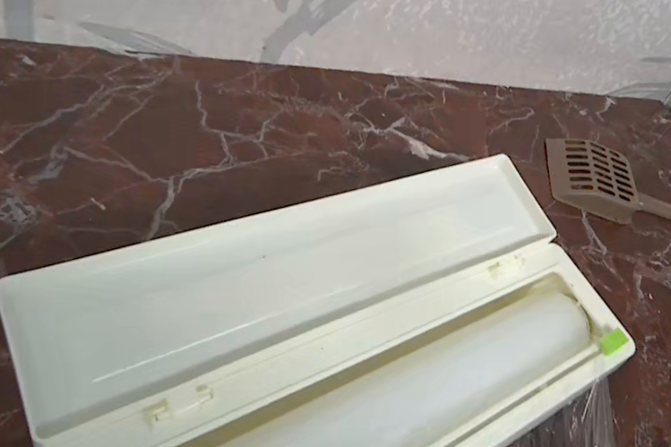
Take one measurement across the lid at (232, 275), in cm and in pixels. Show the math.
Real size ~ 33.8 cm
Endpoints: (14, 365), (510, 162)
Apparent size = sqrt((510 - 14)**2 + (365 - 162)**2) = 536 px
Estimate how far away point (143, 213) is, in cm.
42.0
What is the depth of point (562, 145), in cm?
66.1
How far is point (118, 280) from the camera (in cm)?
29.6
